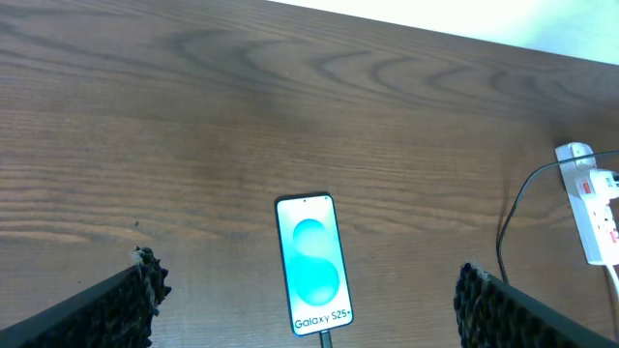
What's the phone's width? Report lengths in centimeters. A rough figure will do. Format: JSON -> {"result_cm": 7}
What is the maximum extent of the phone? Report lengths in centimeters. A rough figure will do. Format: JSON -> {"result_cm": 16}
